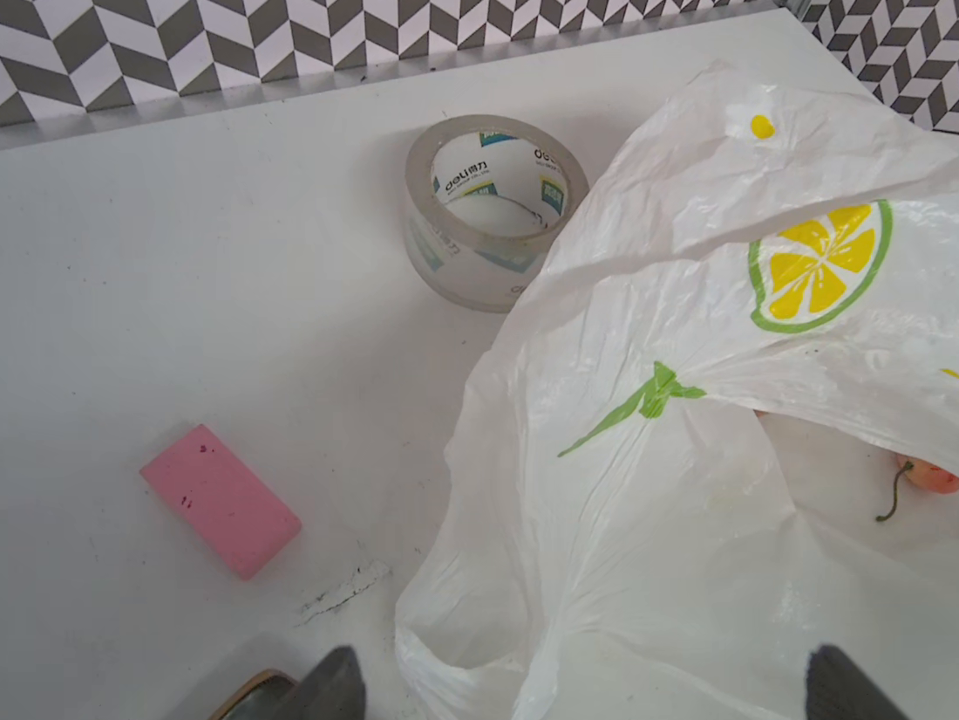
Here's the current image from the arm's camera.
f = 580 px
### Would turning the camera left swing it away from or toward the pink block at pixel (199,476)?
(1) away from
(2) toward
(2)

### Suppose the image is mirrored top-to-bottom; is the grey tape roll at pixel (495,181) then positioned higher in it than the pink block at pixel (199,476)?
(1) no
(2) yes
(1)

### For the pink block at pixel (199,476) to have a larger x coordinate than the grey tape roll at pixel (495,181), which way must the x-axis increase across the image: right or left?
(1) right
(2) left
(2)

